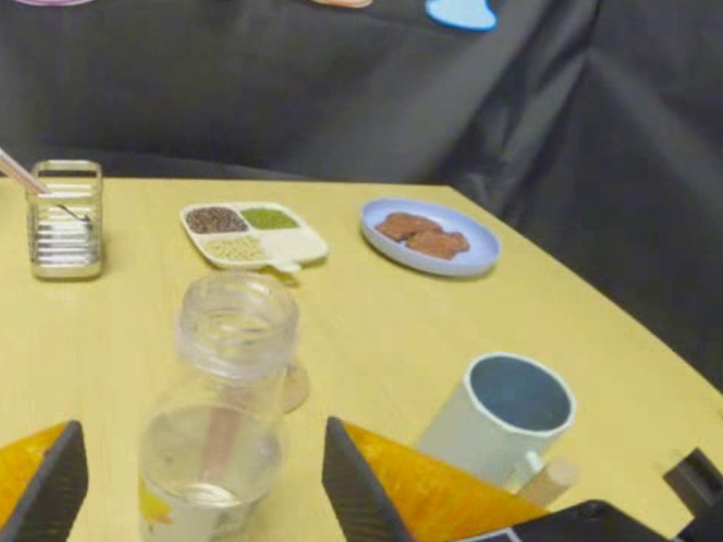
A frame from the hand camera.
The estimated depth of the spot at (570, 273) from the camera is seventy-two centimetres.
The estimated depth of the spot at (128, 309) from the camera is forty-one centimetres.
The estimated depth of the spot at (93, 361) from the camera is thirty-four centimetres.
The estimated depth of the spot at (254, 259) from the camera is fifty-two centimetres.
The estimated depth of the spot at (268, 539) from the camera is twenty-four centimetres.
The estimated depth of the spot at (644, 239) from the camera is one hundred five centimetres.
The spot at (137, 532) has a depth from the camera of twenty-two centimetres.
